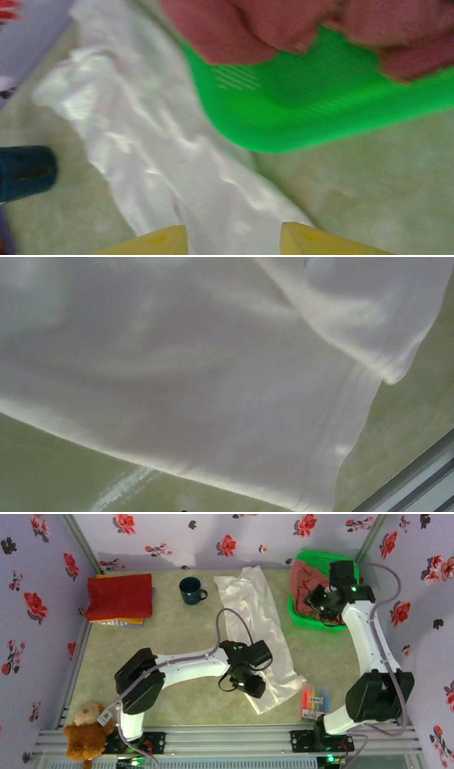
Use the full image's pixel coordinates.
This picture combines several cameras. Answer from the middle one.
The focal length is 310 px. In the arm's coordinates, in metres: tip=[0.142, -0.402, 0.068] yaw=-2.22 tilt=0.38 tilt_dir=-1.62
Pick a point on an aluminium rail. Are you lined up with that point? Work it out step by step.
Aluminium rail: at (433, 474)
Going straight down, the gripper lands at: (212, 443)
Gap right in the picture ≈ 0.145 m
Gap up in the picture ≈ -0.041 m
Picture right, in the arm's axes = (cos(yaw), sin(yaw)) = (cos(-2.22), sin(-2.22)) = (-0.605, -0.797)
Picture up, in the arm's axes = (-sin(yaw), cos(yaw)) = (0.797, -0.605)
Move = gap right × picture right + gap up × picture up = 0.145 × (-0.605, -0.797) + (-0.041) × (0.797, -0.605) = (-0.120, -0.091) m
Target = tip + move = (0.142, -0.402) + (-0.120, -0.091) = (0.022, -0.493) m
Length of the move = √((-0.120)² + (-0.091)²) = 0.151 m
Lined up (within 0.02 m)? 0.151 ≥ 0.02, so no
